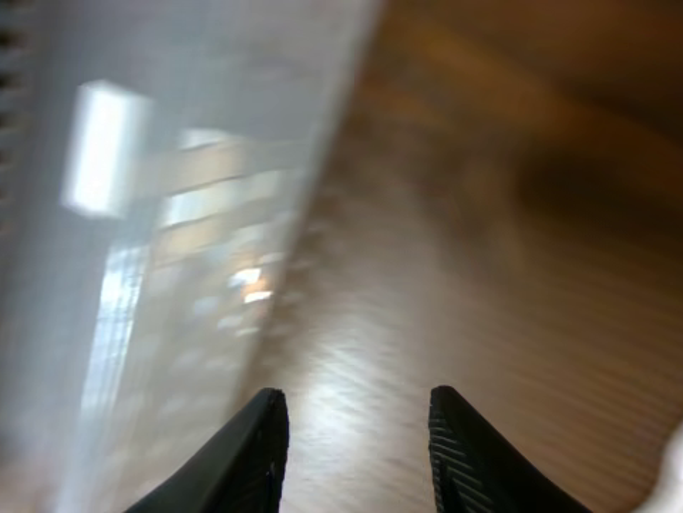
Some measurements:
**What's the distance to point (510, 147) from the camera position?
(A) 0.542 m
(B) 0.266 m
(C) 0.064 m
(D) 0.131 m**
D

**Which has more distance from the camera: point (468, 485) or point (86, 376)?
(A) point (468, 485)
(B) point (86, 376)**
B

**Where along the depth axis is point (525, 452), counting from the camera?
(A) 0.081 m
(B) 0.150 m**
B

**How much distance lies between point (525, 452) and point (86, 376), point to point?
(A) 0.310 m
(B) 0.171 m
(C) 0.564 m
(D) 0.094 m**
B

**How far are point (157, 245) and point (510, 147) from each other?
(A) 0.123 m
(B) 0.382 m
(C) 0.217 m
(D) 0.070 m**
A

